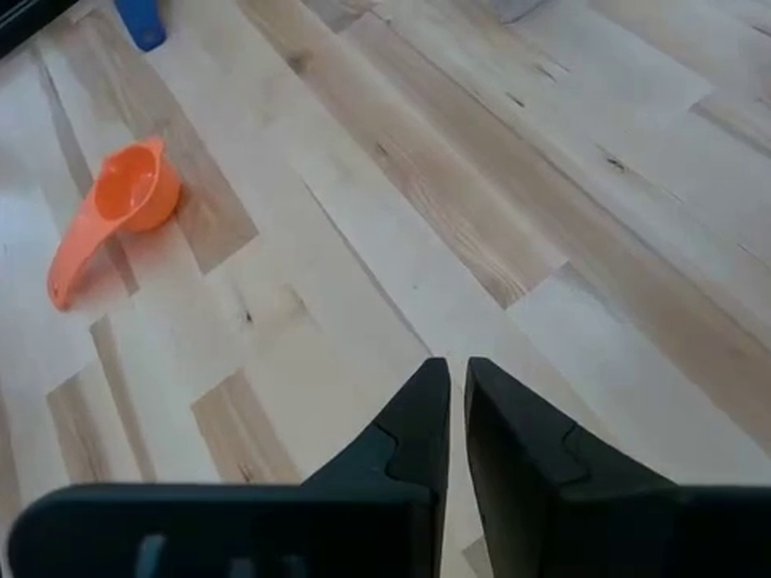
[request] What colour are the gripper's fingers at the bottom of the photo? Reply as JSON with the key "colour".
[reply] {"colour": "black"}
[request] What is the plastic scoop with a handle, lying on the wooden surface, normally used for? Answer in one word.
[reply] Measuring
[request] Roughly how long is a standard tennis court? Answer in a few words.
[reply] About 24 metres
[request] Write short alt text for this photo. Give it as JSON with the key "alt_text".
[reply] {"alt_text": "A robot gripper above a wooden surface with a small scoop lying to the left."}
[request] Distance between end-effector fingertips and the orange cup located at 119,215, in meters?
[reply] ~0.328 m.
